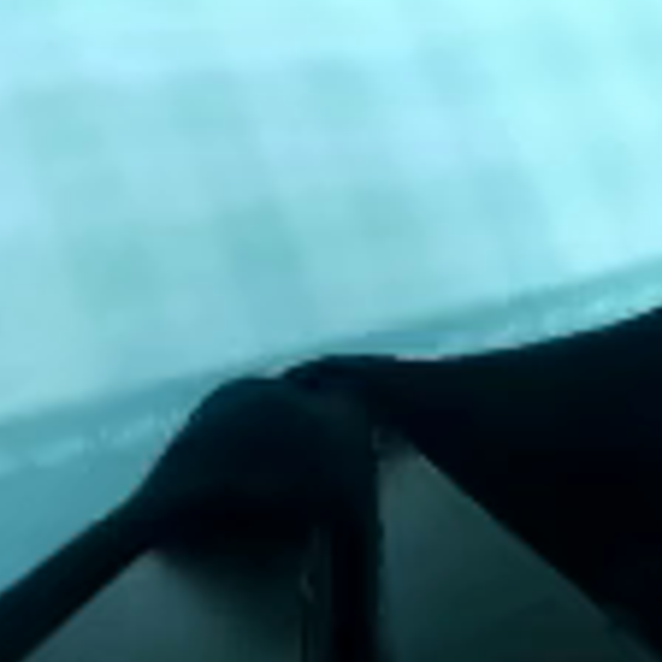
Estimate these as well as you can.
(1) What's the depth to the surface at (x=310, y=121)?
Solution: 72.6 centimeters
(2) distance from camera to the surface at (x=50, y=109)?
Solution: 66.6 centimeters
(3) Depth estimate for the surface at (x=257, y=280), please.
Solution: 67.7 centimeters
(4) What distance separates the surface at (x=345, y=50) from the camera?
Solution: 75.4 centimeters
